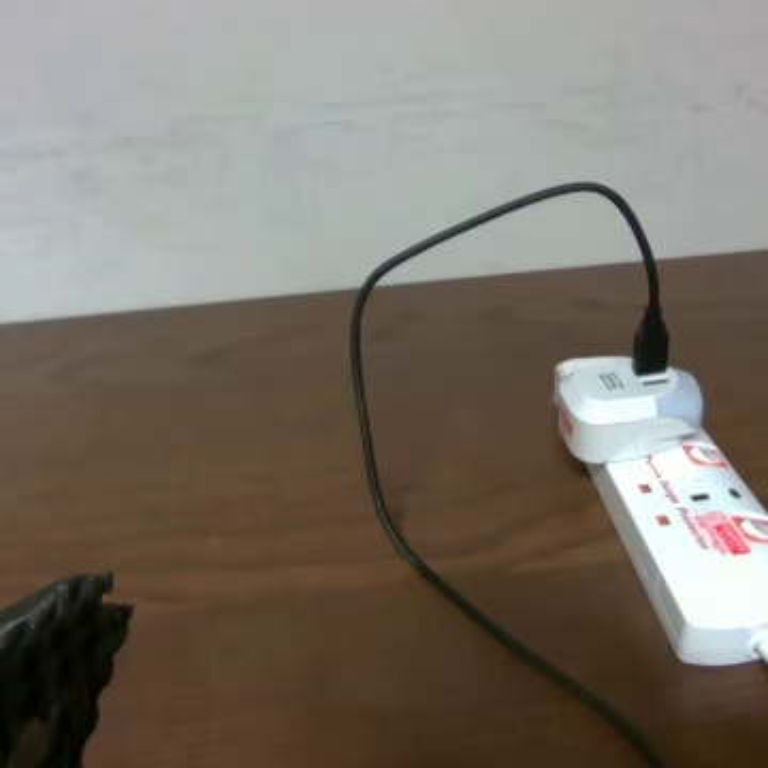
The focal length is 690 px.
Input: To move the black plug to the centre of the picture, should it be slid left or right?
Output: Left
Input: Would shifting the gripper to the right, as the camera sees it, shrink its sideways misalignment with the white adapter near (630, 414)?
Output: Yes
